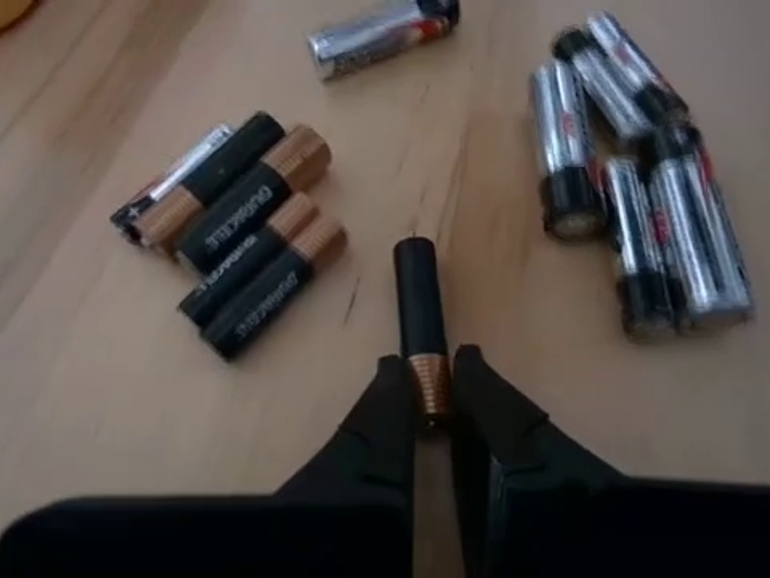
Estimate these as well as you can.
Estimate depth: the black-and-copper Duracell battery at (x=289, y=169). Somewhere near 13.6 centimetres.
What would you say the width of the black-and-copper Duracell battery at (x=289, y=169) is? 1.2 centimetres
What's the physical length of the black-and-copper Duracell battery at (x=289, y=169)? It comes to about 4.8 centimetres.
